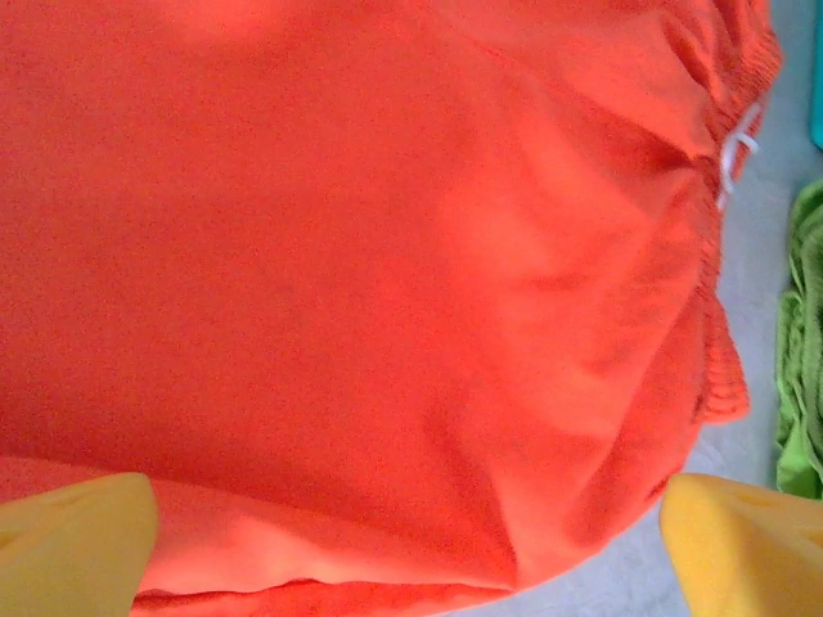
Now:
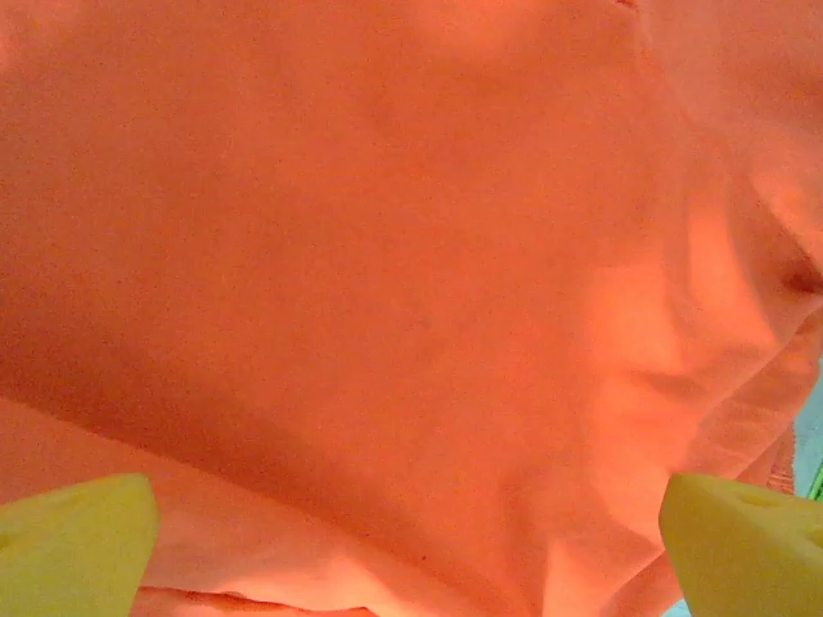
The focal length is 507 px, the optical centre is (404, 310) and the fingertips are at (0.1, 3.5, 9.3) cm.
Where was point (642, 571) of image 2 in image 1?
[601, 472]
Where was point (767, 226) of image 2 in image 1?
[597, 116]
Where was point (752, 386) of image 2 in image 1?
[641, 263]
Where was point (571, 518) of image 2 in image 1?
[504, 437]
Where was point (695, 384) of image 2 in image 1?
[581, 276]
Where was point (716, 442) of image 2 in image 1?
[624, 324]
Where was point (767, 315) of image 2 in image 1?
[631, 196]
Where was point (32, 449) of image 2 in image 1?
out of view
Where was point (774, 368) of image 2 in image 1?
[658, 242]
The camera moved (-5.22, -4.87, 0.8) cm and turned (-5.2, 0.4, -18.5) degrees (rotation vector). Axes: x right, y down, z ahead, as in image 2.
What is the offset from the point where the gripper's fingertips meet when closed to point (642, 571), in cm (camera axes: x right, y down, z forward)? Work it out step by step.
In image 1: (601, 472)
Lens distortion: small
With the camera's turn undone = (601, 472) rotated by (5.2, -0.4, 18.5) degrees = (539, 474)
Parallax in x = 539 - 642 = -103 px
Pixels from centre = 539 - 404 = 135 px
Depth = (focal length · move right - pixels from centre · move ahead) / parallax = (507 · (-5.22) - 135 · 0.8) / (-103) = (-2646.54 - 108) / (-103) = -2754.54 / (-103) = 26.7 cm
Right of the camera ≈ 12.8 cm
Down from the camera ≈ 13.9 cm
Offset = (right, down, depth) - fingertips = (12.8, 13.9, 26.7) - (0.1, 3.5, 9.3) = (12.7, 10.4, 17.4) cm
Would the fingertips close on that exact spot? no
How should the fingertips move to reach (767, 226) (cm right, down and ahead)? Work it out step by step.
In image 1: (597, 116)
Lens distortion: small
With the camera's turn undone = (597, 116) rotated by (5.2, -0.4, 18.5) degrees = (660, 137)
Parallax in x = 660 - 767 = -107 px
Pixels from centre = 660 - 404 = 256 px
Depth = (focal length · move right - pixels from centre · move ahead) / parallax = (507 · (-5.22) - 256 · 0.8) / (-107) = (-2646.54 - 204.8) / (-107) = -2851.34 / (-107) = 26.6 cm
Right of the camera ≈ 19.3 cm
Down from the camera ≈ -4.5 cm
Offset = (right, down, depth) - fingertips = (19.3, -4.5, 26.6) - (0.1, 3.5, 9.3) = (19.2, -8.0, 17.3) cm
Would the fingertips close on that exact spot? no
